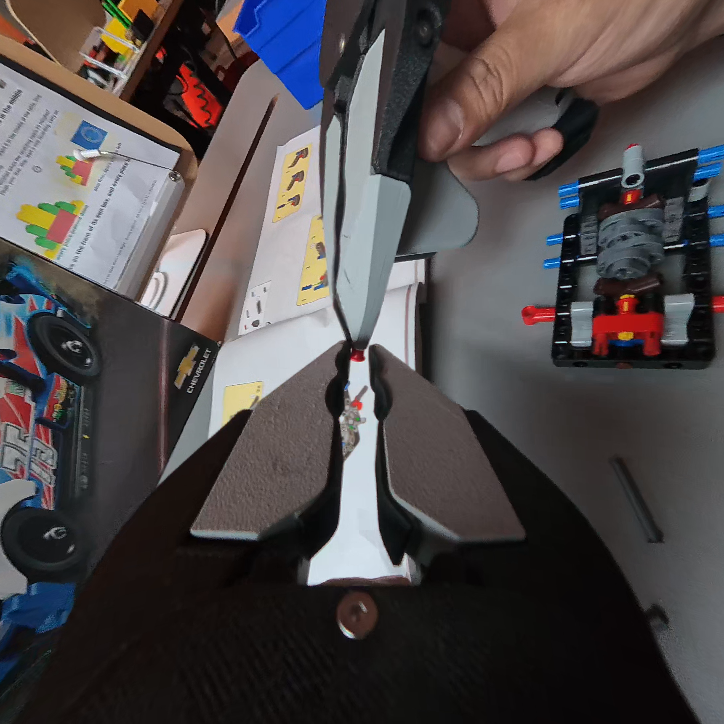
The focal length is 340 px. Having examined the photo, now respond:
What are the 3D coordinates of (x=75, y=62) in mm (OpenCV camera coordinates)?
(-1140, -1182, 1412)

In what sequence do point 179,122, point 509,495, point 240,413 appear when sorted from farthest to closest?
point 179,122 > point 240,413 > point 509,495

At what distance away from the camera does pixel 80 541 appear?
0.27 metres

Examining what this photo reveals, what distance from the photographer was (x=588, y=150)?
0.683 ft

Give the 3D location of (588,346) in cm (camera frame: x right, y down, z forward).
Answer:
(10.5, -0.6, 15.8)

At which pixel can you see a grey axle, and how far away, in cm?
(634,499), 13.2 cm

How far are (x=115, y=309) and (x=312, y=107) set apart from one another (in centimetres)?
34.9

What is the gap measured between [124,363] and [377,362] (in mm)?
261

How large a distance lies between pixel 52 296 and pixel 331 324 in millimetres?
199

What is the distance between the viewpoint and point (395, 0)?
0.10 m

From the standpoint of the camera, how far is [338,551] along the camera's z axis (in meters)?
0.19

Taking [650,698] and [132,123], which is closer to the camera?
[650,698]

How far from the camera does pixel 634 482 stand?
0.449ft

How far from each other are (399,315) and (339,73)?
0.390 ft

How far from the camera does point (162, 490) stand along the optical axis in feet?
0.23

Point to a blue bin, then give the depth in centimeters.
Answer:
[289,30], 36.6 centimeters

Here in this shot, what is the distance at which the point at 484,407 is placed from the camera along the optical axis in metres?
0.18

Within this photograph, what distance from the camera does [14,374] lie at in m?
0.23

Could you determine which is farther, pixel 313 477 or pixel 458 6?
pixel 458 6
